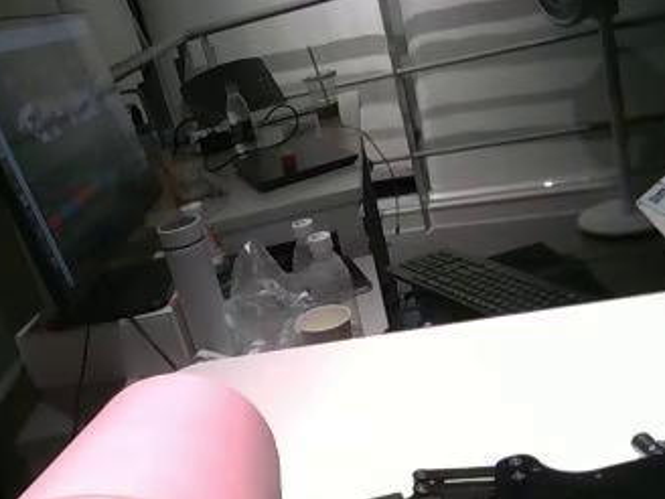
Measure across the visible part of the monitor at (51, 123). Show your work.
Real span ≈ 36.5 cm
Edge pixels: (2, 21), (115, 254)
Apparent span = √((115 - 2)² + (254 - 21)²) = 259 px
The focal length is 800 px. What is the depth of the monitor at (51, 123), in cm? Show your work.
Distance = focal length × real span / apparent span = 800 × 36.5 / 259 = 112.7 cm
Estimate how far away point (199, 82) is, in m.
2.733
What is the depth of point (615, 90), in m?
2.522
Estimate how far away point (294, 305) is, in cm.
113.2
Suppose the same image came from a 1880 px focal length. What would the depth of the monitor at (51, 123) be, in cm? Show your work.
Distance = focal length × real span / apparent span = 1880 × 36.5 / 259 = 264.9 cm
